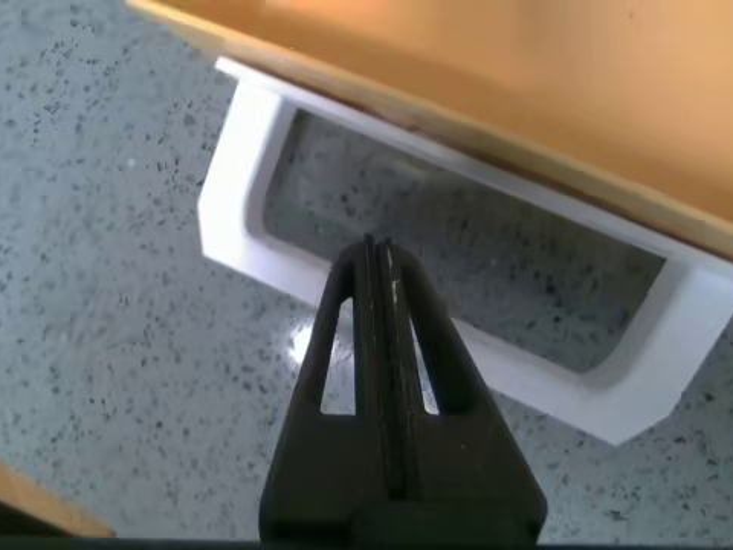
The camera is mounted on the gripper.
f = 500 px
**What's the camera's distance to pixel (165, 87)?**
18.1 cm

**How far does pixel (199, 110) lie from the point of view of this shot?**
18.0 cm

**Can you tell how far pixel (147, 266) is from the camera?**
18.9 cm

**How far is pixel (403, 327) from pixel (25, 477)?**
21.5 cm

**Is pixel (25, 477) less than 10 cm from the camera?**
nope

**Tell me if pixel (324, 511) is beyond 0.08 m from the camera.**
nope

